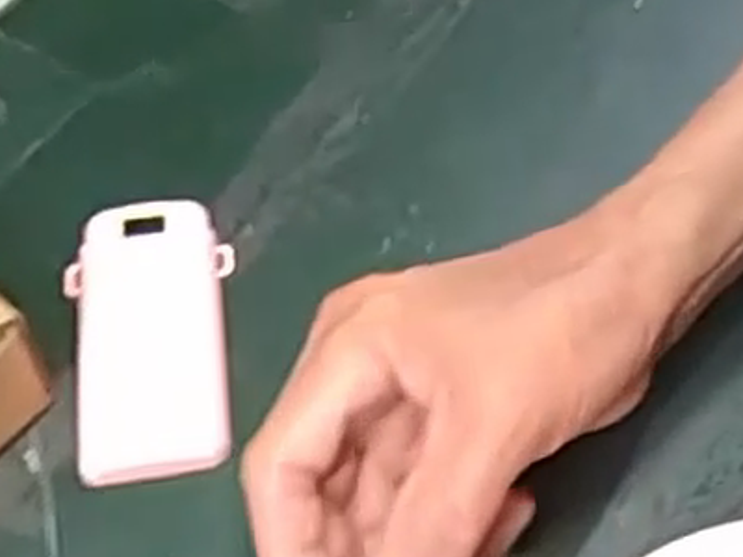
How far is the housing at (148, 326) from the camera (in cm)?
42.0
